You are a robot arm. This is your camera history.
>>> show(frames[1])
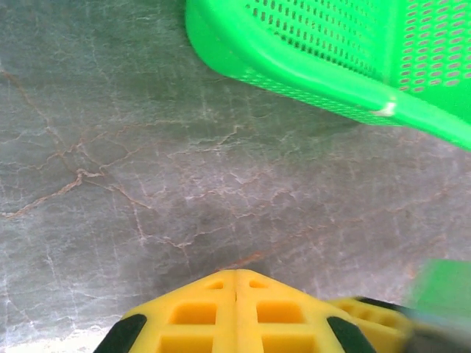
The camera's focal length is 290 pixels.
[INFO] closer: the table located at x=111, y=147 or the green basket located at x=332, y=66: green basket
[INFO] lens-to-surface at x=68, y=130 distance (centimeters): 16.4
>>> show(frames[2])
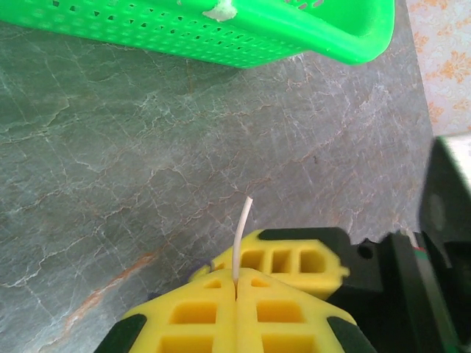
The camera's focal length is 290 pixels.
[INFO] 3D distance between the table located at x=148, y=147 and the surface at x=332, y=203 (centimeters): 19.2
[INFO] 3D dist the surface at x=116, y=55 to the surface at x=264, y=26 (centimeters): 10.2
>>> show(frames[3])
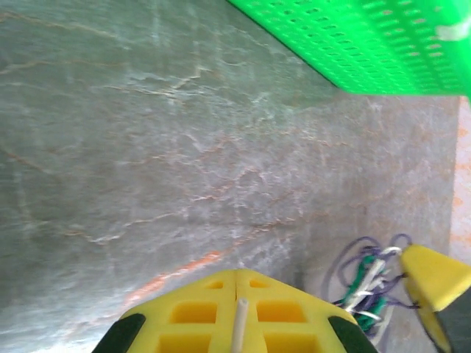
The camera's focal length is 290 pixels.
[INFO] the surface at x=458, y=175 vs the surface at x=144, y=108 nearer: surface at x=144, y=108
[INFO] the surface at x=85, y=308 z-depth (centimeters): 11.1
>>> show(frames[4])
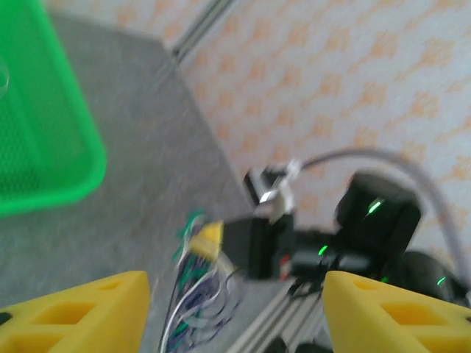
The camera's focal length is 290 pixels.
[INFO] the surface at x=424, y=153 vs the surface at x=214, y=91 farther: surface at x=214, y=91
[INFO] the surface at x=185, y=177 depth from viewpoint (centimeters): 59.1
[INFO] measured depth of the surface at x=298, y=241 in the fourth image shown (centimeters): 28.5
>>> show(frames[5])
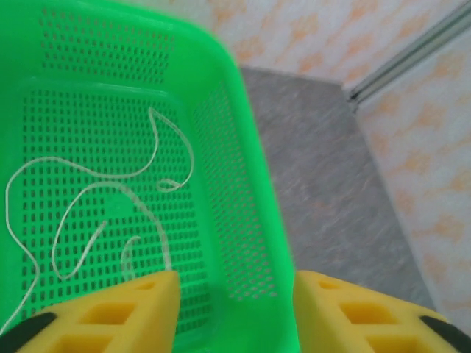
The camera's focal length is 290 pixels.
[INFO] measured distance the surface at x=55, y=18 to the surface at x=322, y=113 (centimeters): 44.8
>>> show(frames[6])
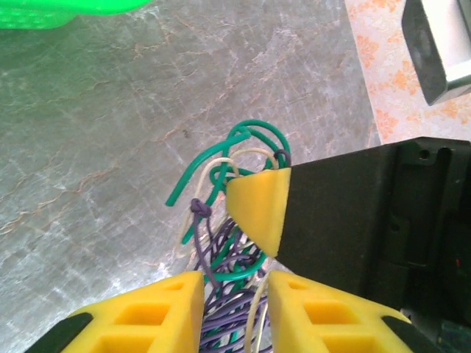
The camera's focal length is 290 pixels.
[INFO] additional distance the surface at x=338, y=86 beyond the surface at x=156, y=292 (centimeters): 33.7
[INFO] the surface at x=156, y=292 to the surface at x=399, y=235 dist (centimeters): 7.8
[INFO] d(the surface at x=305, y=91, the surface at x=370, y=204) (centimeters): 29.5
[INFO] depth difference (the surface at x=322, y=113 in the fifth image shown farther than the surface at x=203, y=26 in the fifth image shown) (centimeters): 15.8
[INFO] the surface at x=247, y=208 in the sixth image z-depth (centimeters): 12.0
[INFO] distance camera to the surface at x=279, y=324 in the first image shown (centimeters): 6.1
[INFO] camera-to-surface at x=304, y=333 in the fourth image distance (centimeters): 62.3
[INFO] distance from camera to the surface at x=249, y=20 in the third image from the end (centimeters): 72.0
